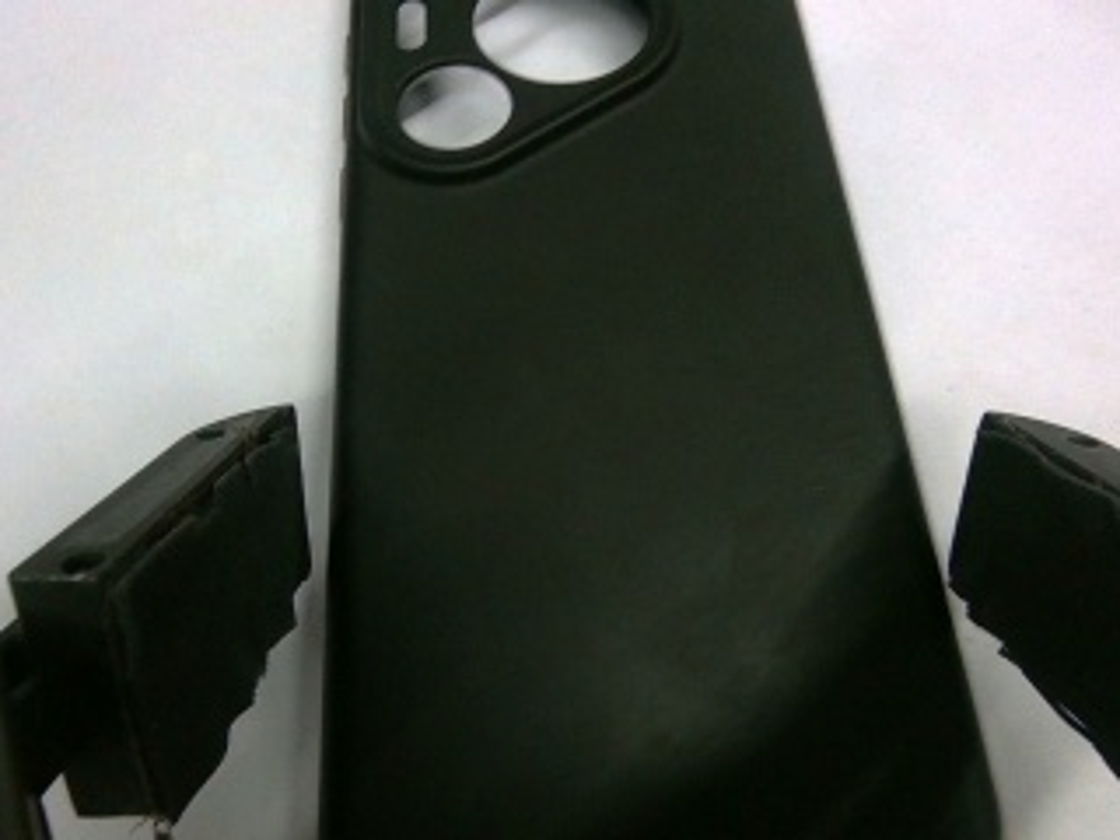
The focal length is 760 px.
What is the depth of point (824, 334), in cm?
10.5
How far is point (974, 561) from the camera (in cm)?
8.7
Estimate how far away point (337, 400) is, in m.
0.102
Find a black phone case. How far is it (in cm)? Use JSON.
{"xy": [645, 652], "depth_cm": 9.0}
